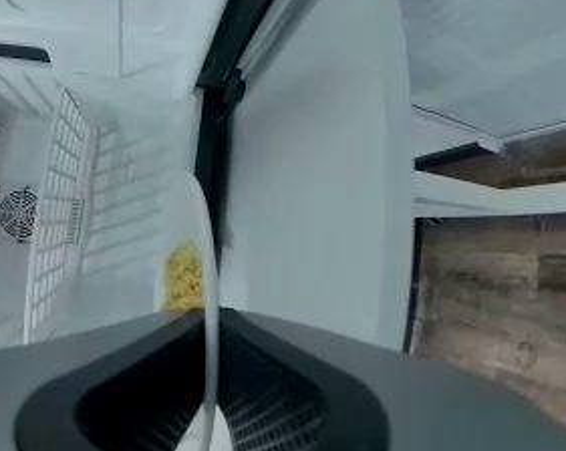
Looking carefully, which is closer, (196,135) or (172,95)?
(172,95)

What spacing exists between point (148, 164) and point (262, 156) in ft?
1.021

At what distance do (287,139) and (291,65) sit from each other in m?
0.062

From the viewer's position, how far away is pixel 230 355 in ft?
0.336

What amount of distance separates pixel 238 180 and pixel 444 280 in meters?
0.831

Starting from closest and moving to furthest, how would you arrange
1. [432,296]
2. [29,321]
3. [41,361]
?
[41,361], [29,321], [432,296]

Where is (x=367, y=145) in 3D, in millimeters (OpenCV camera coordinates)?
(42, -38, 147)

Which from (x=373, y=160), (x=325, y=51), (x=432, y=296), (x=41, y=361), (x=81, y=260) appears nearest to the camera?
(x=41, y=361)

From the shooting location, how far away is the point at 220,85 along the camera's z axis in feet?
1.029

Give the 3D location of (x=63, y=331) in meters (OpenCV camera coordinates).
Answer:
(-0.336, 0.185, 0.405)

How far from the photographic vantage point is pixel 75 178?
1.395ft

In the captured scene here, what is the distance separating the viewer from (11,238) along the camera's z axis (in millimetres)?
393

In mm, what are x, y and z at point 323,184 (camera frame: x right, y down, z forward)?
(25, -24, 184)

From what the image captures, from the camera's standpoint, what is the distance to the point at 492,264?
78.8 cm

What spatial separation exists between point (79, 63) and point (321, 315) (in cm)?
27.3

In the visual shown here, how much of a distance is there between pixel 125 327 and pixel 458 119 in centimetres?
79.7

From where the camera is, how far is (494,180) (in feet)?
2.601

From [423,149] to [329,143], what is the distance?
0.765m

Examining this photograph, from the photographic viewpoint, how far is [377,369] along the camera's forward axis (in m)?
0.076

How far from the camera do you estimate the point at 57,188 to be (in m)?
0.338

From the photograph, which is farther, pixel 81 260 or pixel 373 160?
pixel 81 260

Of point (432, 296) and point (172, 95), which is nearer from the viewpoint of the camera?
point (172, 95)

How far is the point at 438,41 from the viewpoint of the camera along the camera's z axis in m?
0.392
